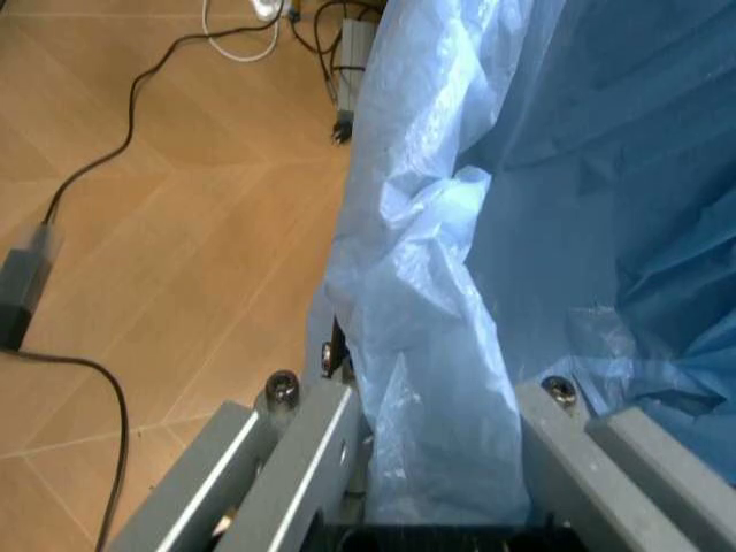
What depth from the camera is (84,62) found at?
2.763 ft

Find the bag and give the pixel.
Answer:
(460, 299)

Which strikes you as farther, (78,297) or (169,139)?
(169,139)

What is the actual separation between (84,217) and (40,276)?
0.355ft

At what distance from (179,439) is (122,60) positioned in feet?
2.264

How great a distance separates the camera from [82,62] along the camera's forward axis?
841 mm

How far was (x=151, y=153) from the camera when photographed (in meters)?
0.774

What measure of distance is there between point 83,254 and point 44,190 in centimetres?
14.5

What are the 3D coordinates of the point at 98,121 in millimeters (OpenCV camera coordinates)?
(-575, -240, 786)

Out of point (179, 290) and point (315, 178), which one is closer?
point (179, 290)

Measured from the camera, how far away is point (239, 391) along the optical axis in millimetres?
621

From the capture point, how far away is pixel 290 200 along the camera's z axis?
2.554 ft

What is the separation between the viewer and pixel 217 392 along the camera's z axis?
0.615m

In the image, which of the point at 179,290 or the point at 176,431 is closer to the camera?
the point at 176,431

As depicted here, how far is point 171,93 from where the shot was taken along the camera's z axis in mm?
843

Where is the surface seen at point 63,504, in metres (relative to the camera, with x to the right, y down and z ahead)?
(-0.434, 0.248, 0.524)

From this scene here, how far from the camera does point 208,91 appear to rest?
0.861 meters

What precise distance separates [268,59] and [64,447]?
28.96 inches
